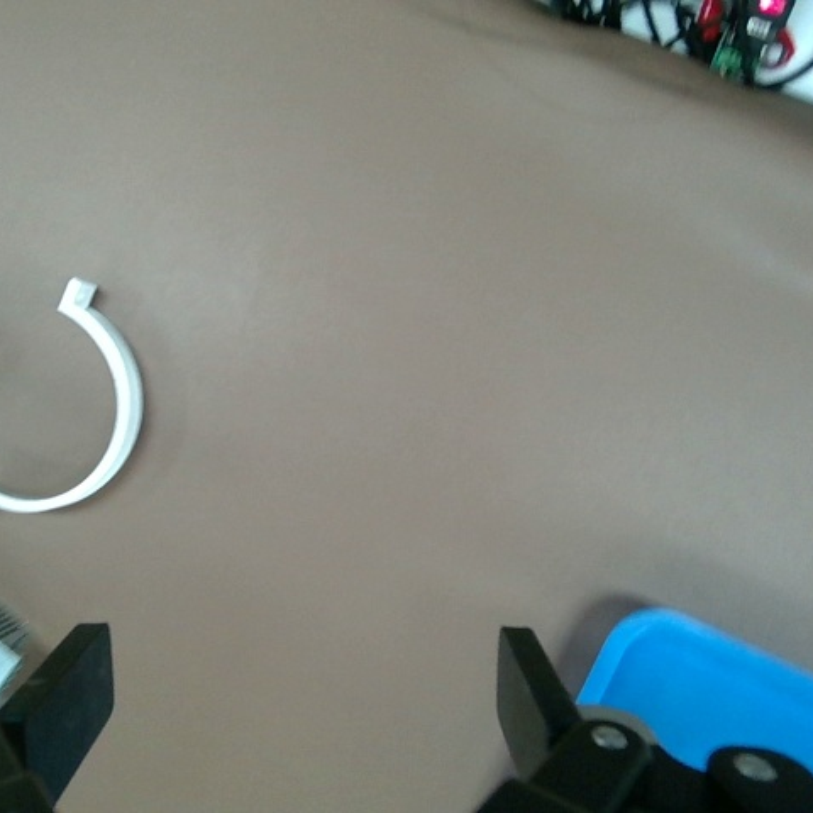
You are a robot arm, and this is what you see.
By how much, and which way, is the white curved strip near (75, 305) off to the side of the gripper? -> Around 19.1 cm left.
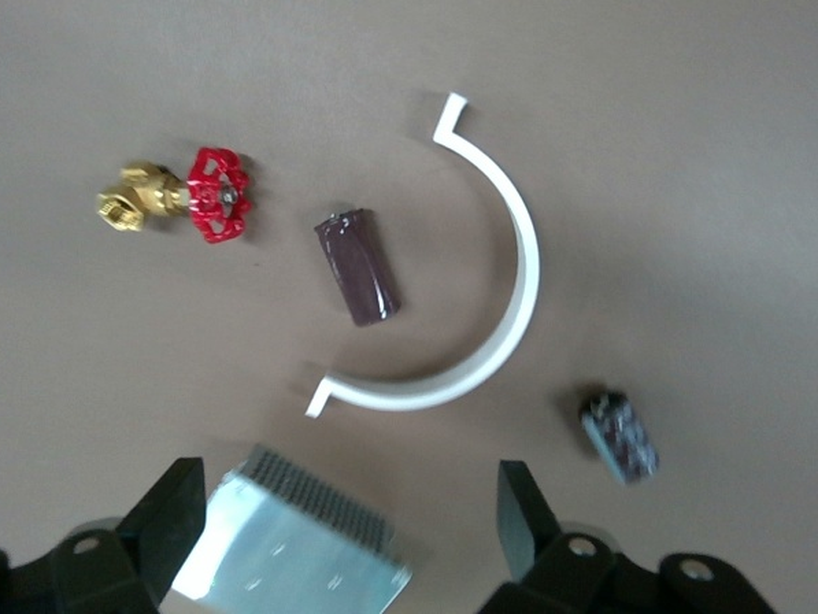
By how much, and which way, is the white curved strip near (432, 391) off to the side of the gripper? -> Around 3.9 cm right.
